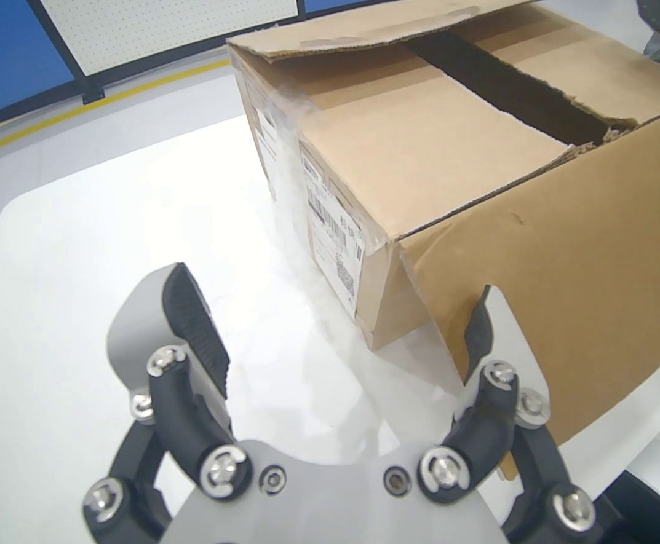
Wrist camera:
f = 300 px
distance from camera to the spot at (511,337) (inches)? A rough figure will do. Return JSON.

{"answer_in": 4}

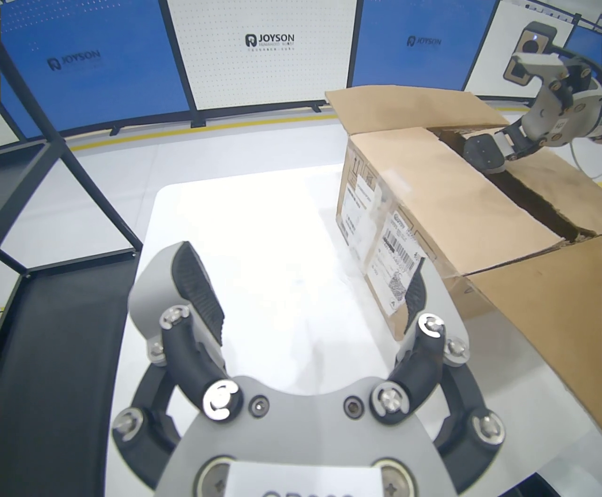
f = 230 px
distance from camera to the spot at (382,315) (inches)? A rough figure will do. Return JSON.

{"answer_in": 12}

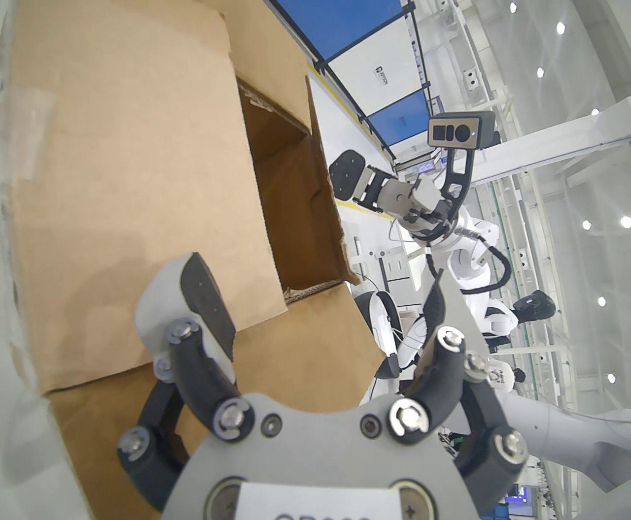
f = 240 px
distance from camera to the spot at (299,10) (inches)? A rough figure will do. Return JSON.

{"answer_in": 81}

